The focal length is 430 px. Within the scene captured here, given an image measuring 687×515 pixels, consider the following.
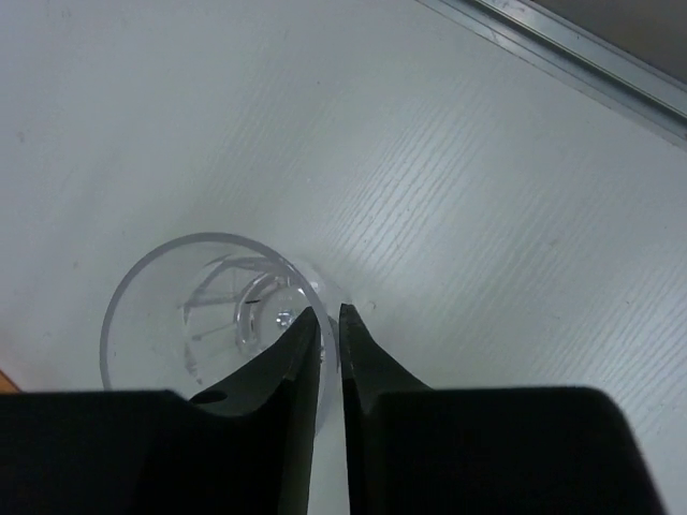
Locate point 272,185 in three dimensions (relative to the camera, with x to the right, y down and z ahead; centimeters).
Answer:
(-4.1, -4.2, 23.7)

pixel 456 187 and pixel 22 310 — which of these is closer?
pixel 456 187

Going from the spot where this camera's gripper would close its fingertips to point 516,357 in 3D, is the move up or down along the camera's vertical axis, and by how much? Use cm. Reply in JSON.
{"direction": "down", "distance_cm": 2.9}

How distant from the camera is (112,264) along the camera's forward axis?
0.254 meters

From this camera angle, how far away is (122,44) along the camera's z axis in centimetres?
25.9

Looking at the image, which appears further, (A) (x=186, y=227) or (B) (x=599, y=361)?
(A) (x=186, y=227)

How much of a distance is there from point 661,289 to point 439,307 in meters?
0.103

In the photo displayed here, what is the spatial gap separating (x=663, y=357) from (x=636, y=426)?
3.5cm

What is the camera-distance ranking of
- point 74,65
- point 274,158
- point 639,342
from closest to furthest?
1. point 639,342
2. point 274,158
3. point 74,65

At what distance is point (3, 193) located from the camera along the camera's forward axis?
27.2cm

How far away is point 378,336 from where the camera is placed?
0.223 m

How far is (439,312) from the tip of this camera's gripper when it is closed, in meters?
0.087

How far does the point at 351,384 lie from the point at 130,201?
0.736 feet

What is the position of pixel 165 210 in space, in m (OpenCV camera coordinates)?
(-0.106, -0.029, 0.249)

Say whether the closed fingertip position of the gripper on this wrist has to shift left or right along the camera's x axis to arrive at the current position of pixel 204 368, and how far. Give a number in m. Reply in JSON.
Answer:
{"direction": "left", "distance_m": 0.073}

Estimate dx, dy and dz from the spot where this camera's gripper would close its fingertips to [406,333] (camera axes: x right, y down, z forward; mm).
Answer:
(37, 18, 72)

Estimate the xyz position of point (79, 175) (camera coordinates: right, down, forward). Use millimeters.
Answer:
(-165, -53, 261)

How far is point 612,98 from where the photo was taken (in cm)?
20.4

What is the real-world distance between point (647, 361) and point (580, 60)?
14.8 centimetres

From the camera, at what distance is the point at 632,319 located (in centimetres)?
19.9

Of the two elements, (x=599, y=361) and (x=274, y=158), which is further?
(x=274, y=158)

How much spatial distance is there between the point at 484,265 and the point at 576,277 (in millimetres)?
44

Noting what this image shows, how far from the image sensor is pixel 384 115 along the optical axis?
0.225 m

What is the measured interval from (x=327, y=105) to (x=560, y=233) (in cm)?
13.8

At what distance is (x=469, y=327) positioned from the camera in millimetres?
215

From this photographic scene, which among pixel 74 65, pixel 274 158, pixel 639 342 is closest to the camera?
pixel 639 342

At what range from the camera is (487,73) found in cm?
21.5
